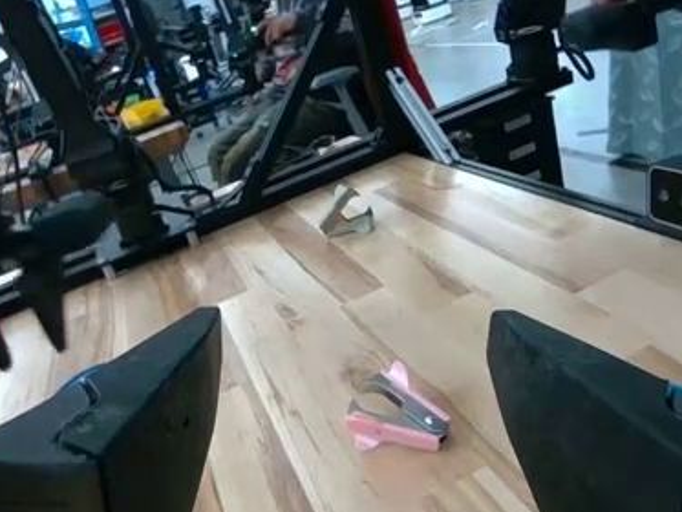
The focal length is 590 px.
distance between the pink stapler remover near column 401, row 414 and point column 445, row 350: 0.08 meters
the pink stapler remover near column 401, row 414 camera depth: 0.34 meters
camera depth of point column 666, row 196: 0.44 meters
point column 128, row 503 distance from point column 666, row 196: 0.46 meters
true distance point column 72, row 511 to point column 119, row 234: 0.77 meters
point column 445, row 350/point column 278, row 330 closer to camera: point column 445, row 350
